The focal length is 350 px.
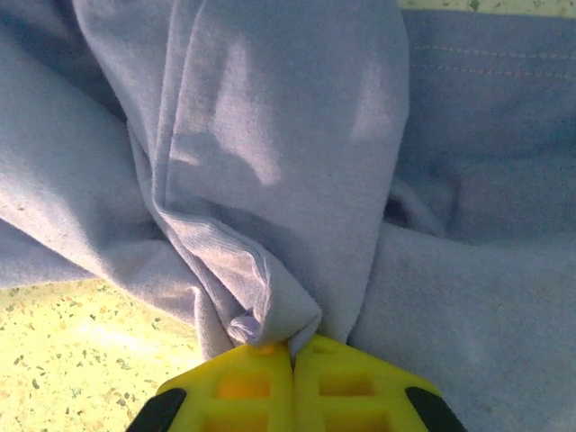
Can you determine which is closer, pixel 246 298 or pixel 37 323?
pixel 246 298

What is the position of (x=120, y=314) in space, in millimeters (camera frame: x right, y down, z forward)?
(-65, 36, 134)

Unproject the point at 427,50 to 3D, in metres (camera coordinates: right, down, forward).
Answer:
(0.048, -0.058, 0.121)

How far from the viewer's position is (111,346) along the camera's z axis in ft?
0.440

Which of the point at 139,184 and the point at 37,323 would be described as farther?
the point at 37,323

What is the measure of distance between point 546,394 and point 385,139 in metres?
0.086

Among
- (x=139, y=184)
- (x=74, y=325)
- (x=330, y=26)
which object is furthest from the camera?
(x=74, y=325)

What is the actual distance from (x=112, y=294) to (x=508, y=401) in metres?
0.137

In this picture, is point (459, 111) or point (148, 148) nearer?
point (148, 148)

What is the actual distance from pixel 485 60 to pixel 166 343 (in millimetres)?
152

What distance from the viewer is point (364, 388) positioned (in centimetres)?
7.1

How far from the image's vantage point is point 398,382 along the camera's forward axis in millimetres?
65

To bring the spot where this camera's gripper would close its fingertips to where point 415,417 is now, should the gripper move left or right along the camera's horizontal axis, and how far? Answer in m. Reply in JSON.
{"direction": "right", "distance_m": 0.018}

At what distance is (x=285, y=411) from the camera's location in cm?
5.7

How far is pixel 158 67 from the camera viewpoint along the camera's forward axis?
95 millimetres

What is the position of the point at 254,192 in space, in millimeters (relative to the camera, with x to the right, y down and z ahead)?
(-9, -7, 88)

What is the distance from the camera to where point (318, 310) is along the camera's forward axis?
8.3 cm

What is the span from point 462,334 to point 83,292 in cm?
13.4

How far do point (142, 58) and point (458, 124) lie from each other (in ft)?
0.332

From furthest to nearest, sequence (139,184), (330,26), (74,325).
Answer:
(74,325)
(139,184)
(330,26)

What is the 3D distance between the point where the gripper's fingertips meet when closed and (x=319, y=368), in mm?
23

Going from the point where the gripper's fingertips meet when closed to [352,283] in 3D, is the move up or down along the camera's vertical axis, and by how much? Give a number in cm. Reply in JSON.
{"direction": "up", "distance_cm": 1.8}

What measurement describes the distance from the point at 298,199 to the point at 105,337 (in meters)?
0.101

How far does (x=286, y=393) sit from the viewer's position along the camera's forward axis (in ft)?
0.204

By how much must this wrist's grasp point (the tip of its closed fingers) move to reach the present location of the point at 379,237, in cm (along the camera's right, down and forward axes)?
(2.4, -3.0, 0.6)

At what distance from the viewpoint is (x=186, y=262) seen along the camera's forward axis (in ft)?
0.315

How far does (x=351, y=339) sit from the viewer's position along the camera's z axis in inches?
3.83
